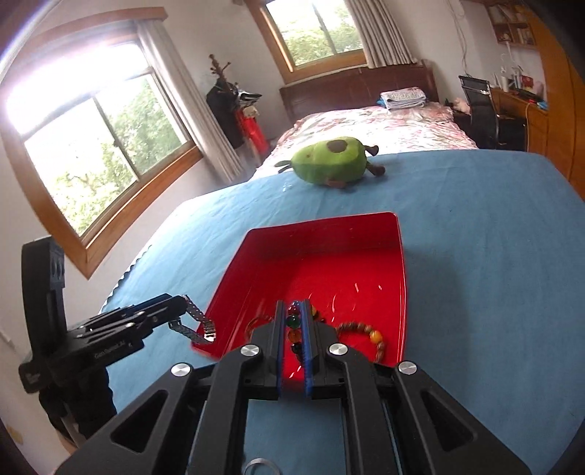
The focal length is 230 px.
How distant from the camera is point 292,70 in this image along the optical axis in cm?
201.5

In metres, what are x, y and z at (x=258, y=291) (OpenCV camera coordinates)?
(-0.057, 0.071, 0.371)

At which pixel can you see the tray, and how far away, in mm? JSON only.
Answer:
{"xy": [366, 234], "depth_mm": 323}

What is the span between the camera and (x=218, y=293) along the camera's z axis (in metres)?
0.311

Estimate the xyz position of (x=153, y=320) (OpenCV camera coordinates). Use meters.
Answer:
(-0.112, 0.057, 0.151)

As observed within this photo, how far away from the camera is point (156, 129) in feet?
4.829

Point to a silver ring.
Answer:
[260, 466]

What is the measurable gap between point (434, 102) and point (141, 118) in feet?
8.979

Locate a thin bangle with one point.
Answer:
(252, 323)

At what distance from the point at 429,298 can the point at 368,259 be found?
116mm

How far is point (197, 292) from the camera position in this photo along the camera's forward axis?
428 millimetres

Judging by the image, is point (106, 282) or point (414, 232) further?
point (106, 282)

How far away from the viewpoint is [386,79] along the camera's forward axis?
172.5cm

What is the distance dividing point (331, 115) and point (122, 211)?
2088mm

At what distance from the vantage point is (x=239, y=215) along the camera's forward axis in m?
0.596

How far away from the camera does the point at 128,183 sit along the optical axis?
129.2 cm

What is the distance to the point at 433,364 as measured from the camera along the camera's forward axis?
0.188m

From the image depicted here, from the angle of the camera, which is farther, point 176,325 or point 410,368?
point 176,325

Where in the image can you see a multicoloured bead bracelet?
(293, 323)

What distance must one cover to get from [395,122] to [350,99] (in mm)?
779

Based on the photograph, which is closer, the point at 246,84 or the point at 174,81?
the point at 174,81
